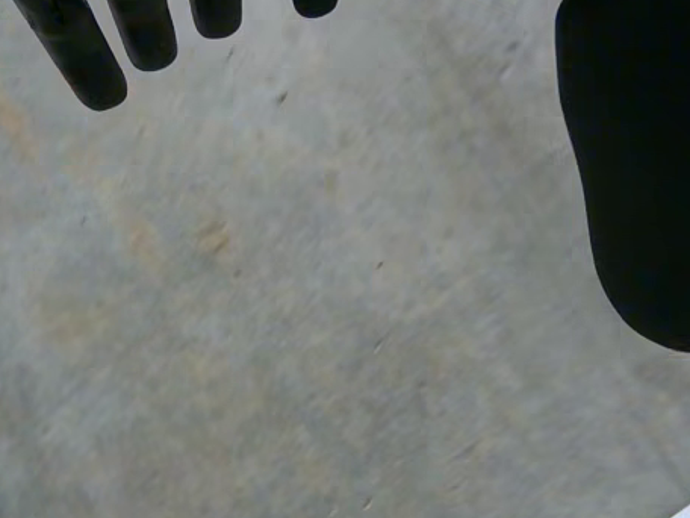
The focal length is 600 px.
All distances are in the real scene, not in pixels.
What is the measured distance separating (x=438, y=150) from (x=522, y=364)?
0.662 feet

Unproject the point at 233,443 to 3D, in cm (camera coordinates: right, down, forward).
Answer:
(-9.4, 15.4, 50.0)

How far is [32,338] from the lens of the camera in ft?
1.63

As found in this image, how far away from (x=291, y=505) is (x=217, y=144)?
12.36 inches

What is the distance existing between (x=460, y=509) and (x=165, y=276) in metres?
0.32

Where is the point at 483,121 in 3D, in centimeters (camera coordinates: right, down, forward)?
(12.5, -12.4, 53.6)

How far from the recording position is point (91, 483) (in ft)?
1.61

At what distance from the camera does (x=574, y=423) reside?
0.52m

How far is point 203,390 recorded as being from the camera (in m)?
0.50

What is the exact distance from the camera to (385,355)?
1.687ft

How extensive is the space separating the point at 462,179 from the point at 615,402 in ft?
0.78

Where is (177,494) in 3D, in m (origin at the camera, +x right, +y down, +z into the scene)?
(-0.139, 0.196, 0.495)

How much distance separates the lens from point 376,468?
507 mm

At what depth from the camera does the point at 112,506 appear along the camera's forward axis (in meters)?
0.49

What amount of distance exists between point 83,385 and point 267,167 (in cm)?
24.2

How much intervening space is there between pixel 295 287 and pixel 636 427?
1.059 ft

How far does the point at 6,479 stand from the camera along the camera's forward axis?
0.49 m

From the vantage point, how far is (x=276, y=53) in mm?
527
